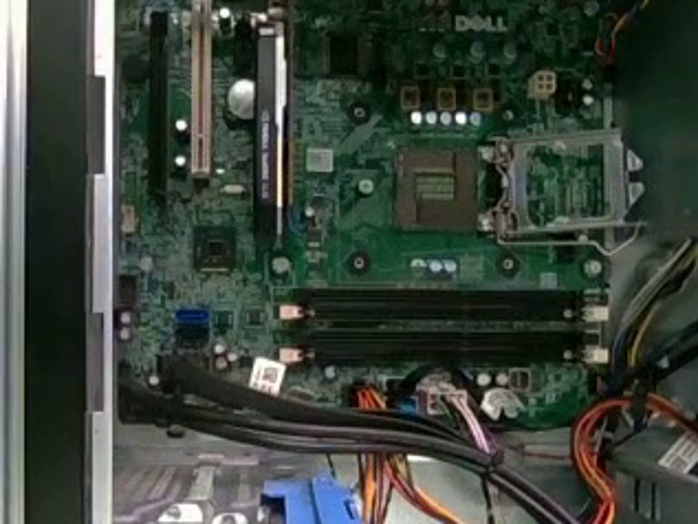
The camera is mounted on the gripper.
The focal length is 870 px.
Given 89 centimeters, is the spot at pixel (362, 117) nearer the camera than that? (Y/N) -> Y
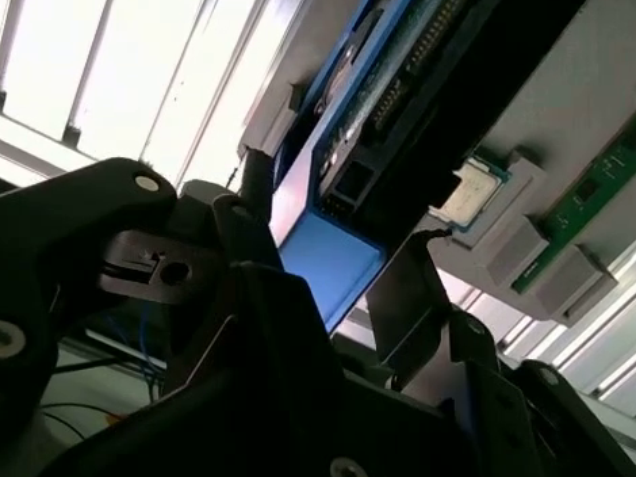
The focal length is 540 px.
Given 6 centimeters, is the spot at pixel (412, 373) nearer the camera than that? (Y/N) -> N
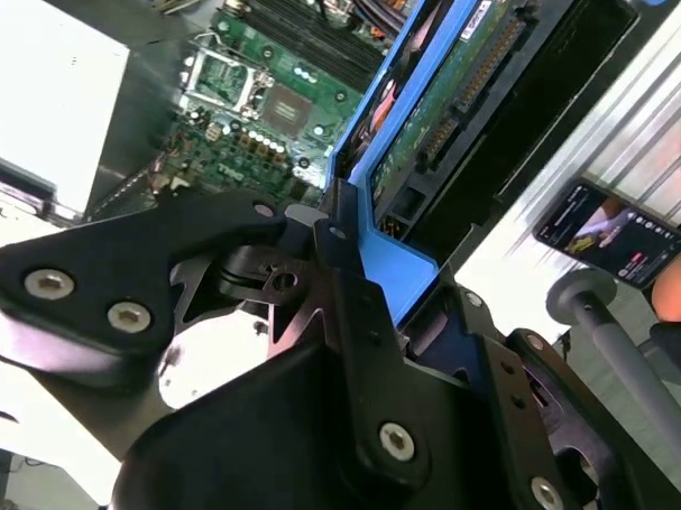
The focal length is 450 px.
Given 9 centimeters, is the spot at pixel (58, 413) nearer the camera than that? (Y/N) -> Y
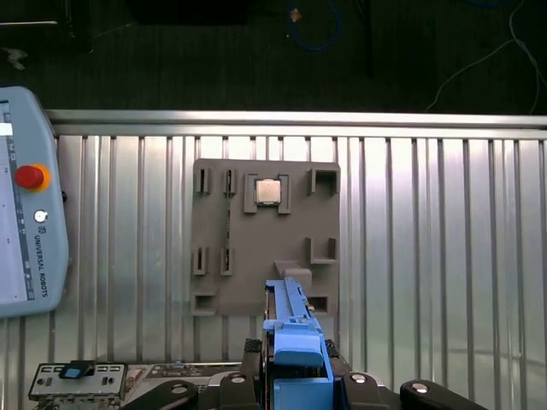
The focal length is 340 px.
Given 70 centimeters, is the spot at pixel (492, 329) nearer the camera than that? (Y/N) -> Y
